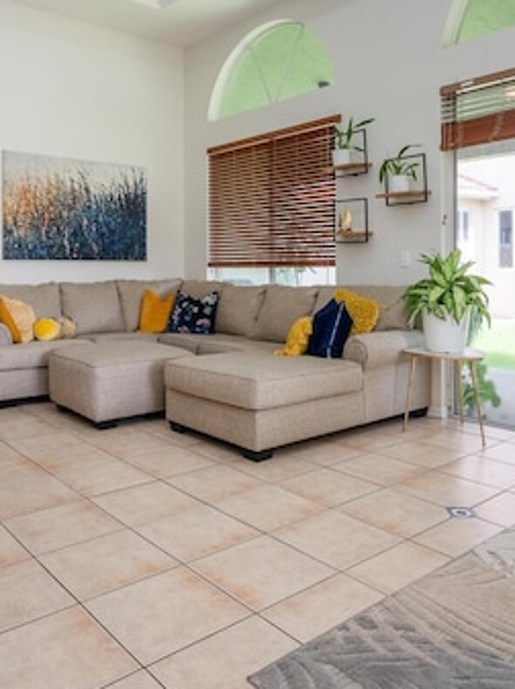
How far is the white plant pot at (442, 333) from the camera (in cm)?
392.0
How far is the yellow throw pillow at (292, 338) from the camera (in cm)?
418.0
